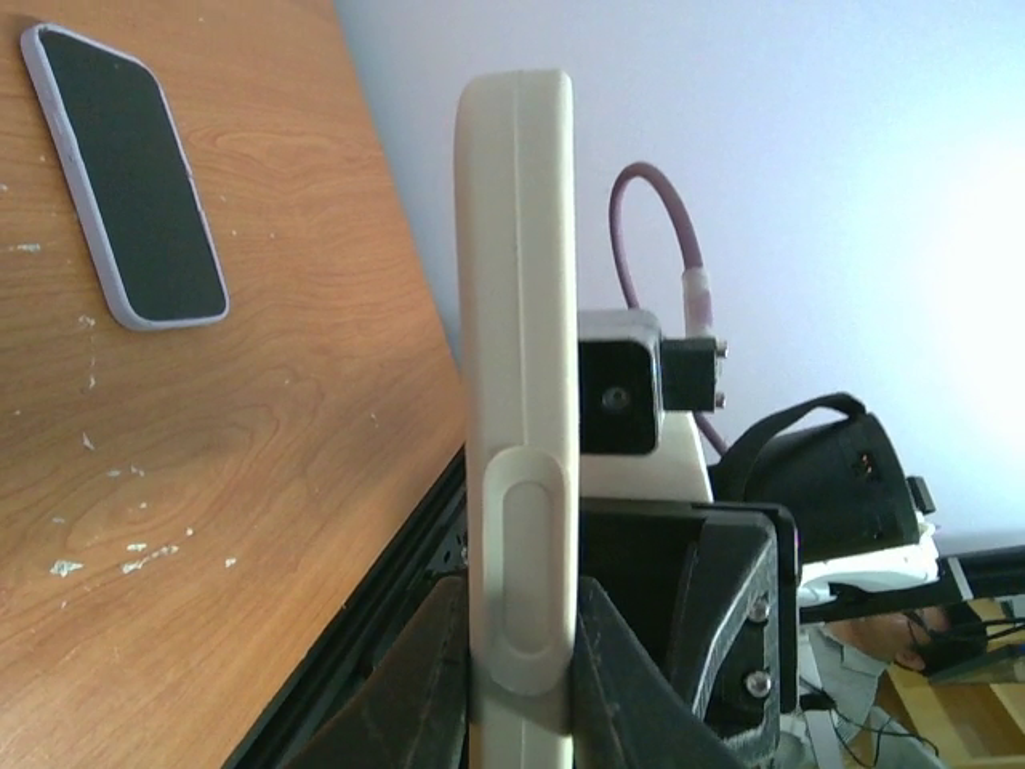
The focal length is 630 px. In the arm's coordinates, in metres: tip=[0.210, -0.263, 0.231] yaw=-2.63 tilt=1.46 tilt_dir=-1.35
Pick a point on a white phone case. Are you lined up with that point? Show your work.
White phone case: at (44, 84)
Going straight down, the gripper lands: left of the image
Error right in the image ≈ -0.080 m, ignoring height (the point only appears right of the landing spot because of the viewpoint)
Error up in the image ≈ 0.262 m
Image right, in the arm's axes = (cos(yaw), sin(yaw)) = (cos(-2.63), sin(-2.63)) = (-0.872, -0.490)
Image up, in the arm's axes = (-sin(yaw), cos(yaw)) = (0.490, -0.872)
Move = error right · image right + error up · image up = -0.080 · (-0.872, -0.490) + 0.262 · (0.490, -0.872) = (0.198, -0.189) m
Target = tip + move = (0.210, -0.263) + (0.198, -0.189) = (0.408, -0.452) m
Length of the move = √(0.198² + (-0.189)²) = 0.274 m
Lined up (within 0.02 m)? 0.274 ≥ 0.02, so no
